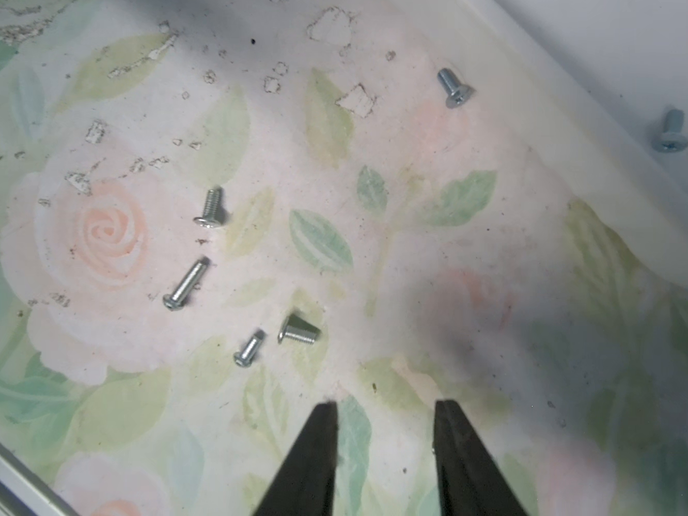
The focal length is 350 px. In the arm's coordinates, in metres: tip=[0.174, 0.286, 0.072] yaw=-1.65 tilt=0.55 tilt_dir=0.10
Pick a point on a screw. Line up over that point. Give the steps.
Screw: pixel (173, 299)
Going straight down, the gripper lands at: (391, 345)
Gap right in the picture: about -0.102 m
Gap up in the picture: about 0.018 m
Picture right, in the arm's axes = (cos(yaw), sin(yaw)) = (cos(-1.65), sin(-1.65)) = (-0.079, -0.997)
Picture up, in the arm's axes = (-sin(yaw), cos(yaw)) = (0.997, -0.079)
Move = gap right * picture right + gap up * picture up = -0.102 * (-0.079, -0.997) + 0.018 * (0.997, -0.079) = (0.026, 0.100) m
Target = tip + move = (0.174, 0.286) + (0.026, 0.100) = (0.200, 0.386) m
Length of the move = sqrt(0.026^2 + 0.100^2) = 0.103 m
Lined up before the move (within 0.02 m)? 0.103 >= 0.02, so no
